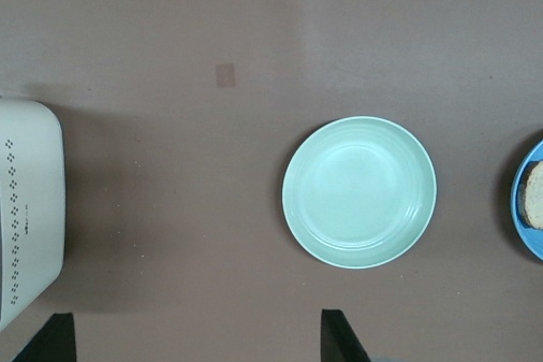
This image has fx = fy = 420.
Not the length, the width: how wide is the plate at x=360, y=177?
19.9 cm
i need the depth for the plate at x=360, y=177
54.6 cm
